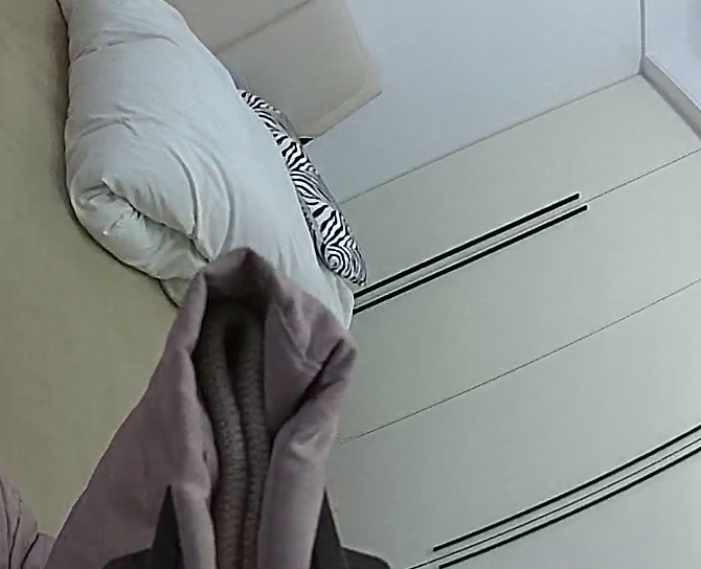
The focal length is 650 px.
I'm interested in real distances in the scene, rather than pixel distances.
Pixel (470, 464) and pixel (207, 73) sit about 1.45 meters from each other.
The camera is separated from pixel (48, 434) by 0.62 meters.
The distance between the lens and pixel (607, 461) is 1.85 meters.
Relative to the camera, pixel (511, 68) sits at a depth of 2.33 meters.
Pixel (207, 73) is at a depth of 1.13 meters.
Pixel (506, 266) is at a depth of 2.31 meters.
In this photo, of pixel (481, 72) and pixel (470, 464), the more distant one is pixel (481, 72).
